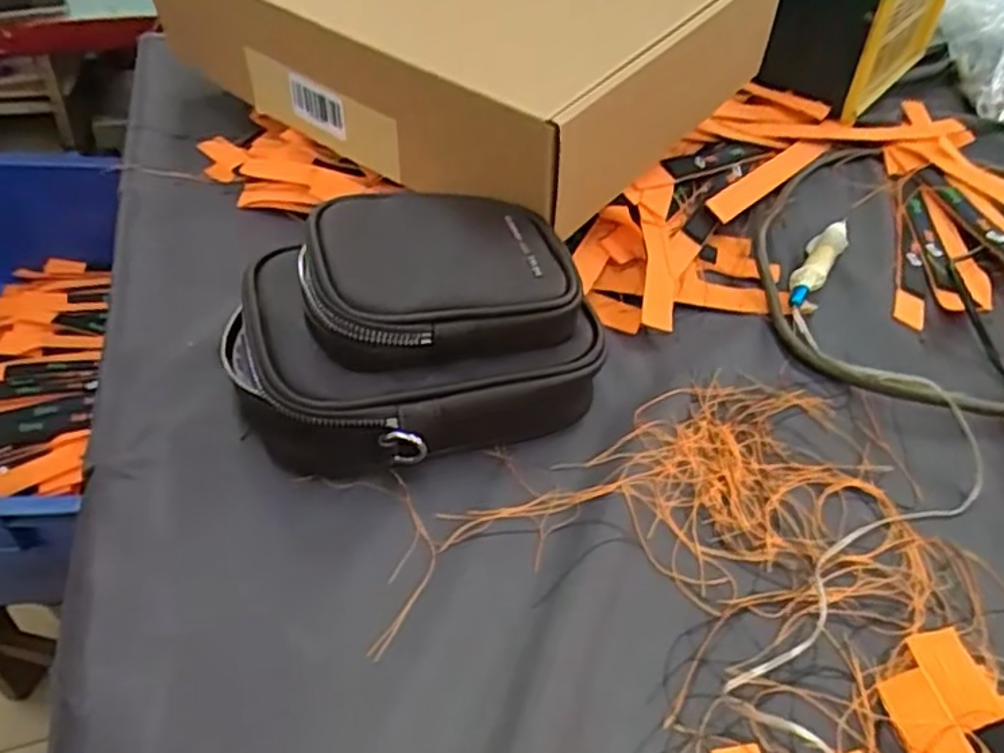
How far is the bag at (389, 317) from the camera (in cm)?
39.3
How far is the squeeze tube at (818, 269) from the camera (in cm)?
53.8
